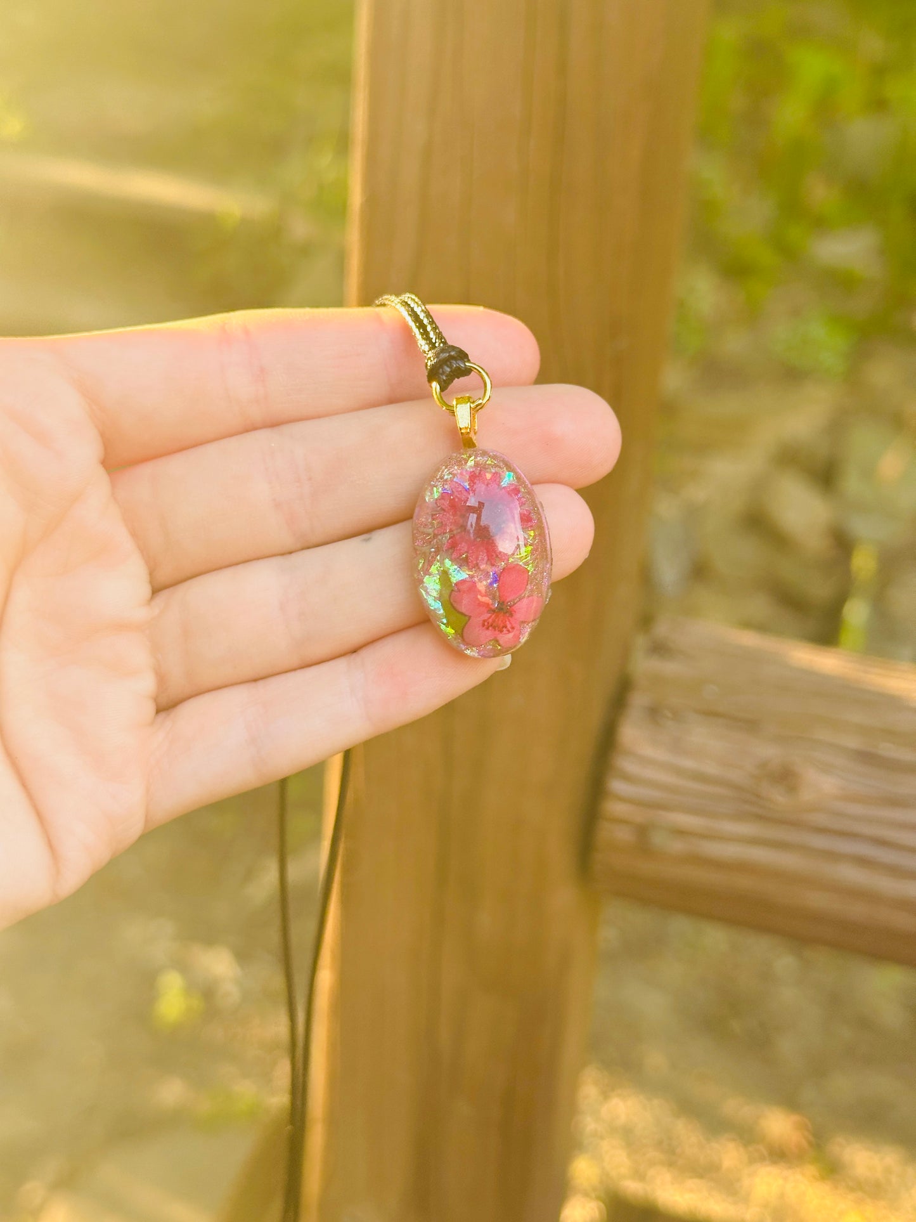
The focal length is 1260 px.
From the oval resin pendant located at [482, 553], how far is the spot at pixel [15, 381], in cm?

roughly 7.1cm

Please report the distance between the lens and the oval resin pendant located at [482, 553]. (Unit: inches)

Estimated at 7.2in.

